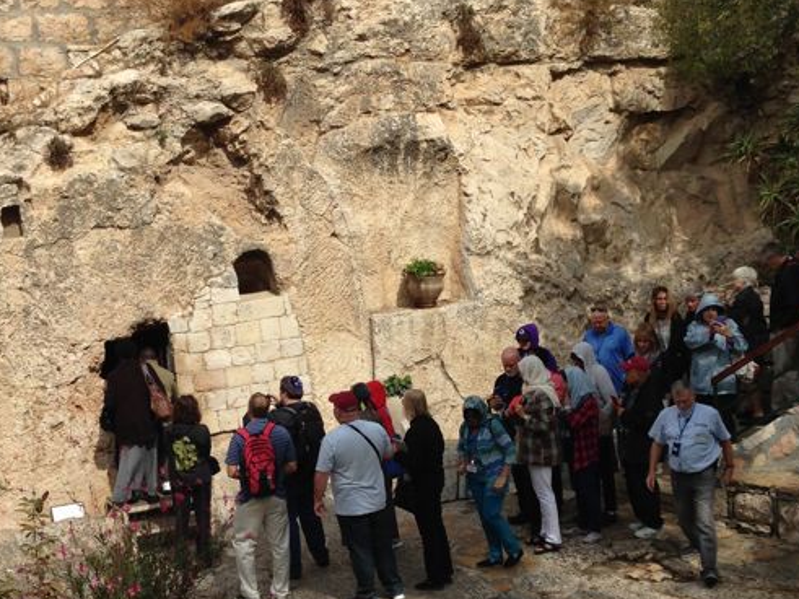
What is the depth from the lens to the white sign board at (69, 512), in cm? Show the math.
Edges: (50, 516), (84, 510)
Real size across the view ≈ 17.3 cm
Size in the image = √((84 - 50)² + (516 - 510)²) = 35 px
Focal length ≈ 1290 px
Distance = focal length · real size / size in the image = 1290 · 17.3 / 35 = 637.6 cm
